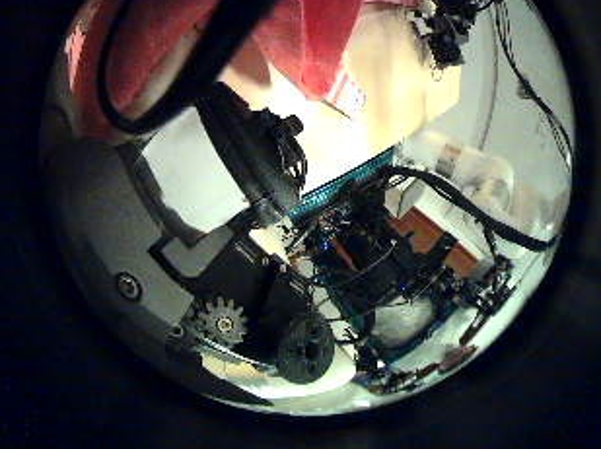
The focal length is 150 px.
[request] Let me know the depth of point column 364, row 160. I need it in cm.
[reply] ~23.5 cm
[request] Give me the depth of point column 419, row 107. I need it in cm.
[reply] ~18.8 cm
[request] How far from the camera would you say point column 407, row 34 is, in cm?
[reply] ~5.4 cm
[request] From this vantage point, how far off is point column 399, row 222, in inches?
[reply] ~56.5 in
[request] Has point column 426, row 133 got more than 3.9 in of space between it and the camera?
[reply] yes
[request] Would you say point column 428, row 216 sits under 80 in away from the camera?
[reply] yes
